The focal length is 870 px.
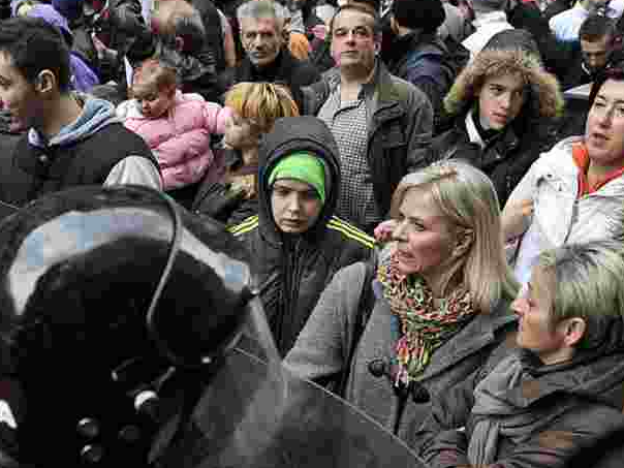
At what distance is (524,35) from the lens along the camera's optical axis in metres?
3.94

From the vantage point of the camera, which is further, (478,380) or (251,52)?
(251,52)

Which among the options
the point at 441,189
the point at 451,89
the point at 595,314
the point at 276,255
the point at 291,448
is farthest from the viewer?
the point at 451,89

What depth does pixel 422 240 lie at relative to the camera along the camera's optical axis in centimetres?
242

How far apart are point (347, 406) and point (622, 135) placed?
1995 mm

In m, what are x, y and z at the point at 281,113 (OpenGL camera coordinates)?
(-0.13, 0.52, -3.71)

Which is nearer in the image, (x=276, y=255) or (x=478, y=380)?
(x=478, y=380)

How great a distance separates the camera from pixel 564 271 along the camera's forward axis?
2060mm

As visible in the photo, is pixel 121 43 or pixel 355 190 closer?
pixel 355 190

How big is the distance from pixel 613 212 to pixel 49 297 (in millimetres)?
2285

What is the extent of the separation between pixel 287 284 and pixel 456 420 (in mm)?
947

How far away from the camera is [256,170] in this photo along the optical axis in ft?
10.5

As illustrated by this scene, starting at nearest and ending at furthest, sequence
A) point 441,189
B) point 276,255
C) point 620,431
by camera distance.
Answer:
1. point 620,431
2. point 441,189
3. point 276,255

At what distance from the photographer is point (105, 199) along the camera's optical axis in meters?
1.27

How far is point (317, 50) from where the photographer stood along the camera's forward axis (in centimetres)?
646

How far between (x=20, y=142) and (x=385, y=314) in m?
1.60

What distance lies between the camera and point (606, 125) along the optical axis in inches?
120

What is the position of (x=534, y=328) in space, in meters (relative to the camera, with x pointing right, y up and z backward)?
(0.51, -0.22, -2.04)

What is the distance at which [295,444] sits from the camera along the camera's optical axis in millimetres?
1495

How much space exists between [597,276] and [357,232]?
3.94 ft

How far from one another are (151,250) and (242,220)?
6.92 ft

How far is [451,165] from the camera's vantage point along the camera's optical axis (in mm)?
2528

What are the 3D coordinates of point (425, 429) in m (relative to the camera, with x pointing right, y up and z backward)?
(0.28, -0.49, -2.19)
